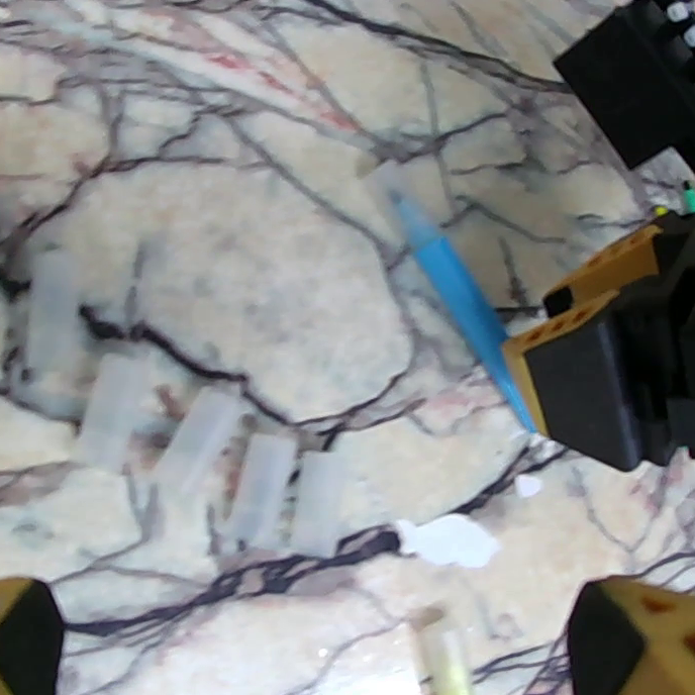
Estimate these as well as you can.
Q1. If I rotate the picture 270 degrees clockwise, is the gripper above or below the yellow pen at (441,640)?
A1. below

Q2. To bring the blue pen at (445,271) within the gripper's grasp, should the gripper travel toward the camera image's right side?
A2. yes

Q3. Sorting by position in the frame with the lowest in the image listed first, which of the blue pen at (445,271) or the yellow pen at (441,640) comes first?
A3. the yellow pen

